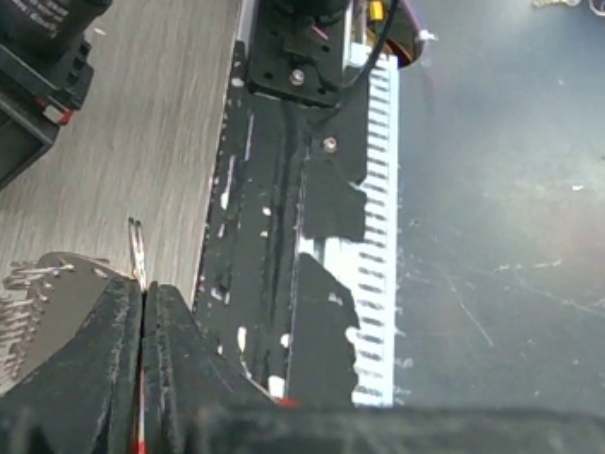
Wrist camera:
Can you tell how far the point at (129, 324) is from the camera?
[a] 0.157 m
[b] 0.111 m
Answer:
[b]
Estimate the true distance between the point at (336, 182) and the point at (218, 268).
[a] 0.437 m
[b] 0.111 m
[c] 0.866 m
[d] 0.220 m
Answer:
[b]
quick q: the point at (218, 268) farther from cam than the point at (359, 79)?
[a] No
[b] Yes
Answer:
[a]
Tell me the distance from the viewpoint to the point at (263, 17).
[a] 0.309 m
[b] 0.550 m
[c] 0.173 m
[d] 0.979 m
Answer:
[b]
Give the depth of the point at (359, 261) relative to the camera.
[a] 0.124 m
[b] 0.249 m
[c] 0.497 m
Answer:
[c]
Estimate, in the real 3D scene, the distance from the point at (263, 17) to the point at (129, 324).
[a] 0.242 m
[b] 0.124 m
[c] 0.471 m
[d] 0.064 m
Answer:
[c]
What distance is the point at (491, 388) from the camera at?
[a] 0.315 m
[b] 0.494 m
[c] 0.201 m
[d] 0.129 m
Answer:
[b]
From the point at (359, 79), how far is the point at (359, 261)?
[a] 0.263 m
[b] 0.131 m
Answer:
[b]
